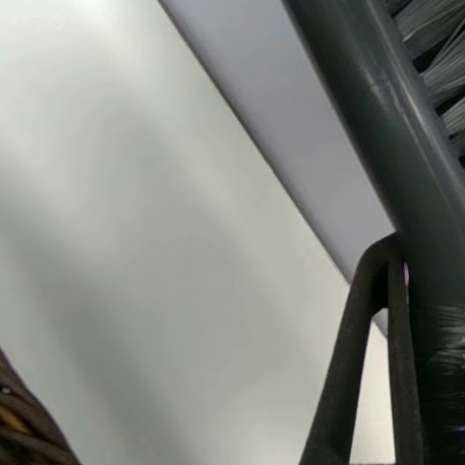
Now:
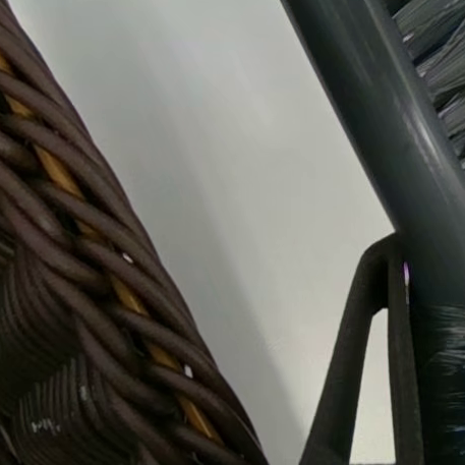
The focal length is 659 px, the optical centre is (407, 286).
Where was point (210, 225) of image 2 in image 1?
[84, 324]
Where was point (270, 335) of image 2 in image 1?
[146, 407]
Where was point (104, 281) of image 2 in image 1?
out of view
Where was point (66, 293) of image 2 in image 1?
out of view
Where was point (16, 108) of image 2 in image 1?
out of view
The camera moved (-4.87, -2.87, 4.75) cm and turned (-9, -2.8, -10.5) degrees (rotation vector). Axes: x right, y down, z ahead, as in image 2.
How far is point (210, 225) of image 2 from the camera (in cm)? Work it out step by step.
Match in image 1: (84, 324)
Lens distortion: small
Without the rotation = (84, 324) rotated by (9, 2.8, 10.5) degrees = (128, 165)
Parallax in x = 128 - 210 = -82 px
Pixels from centre = 128 - 407 = -279 px
Depth = (focal length * move right - pixels from centre * move ahead) / parallax = (659 * (-4.87) - (-279) * 4.75) / (-82) = (-3209.33 - (-1325.25)) / (-82) = -1884.08 / (-82) = 23.0 cm
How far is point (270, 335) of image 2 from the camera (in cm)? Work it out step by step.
Match in image 1: (146, 407)
Lens distortion: small
Without the rotation = (146, 407) rotated by (9, 2.8, 10.5) degrees = (177, 256)
Parallax in x = 177 - 270 = -93 px
Pixels from centre = 177 - 407 = -230 px
Depth = (focal length * move right - pixels from centre * move ahead) / parallax = (659 * (-4.87) - (-230) * 4.75) / (-93) = (-3209.33 - (-1092.5)) / (-93) = -2116.83 / (-93) = 22.8 cm
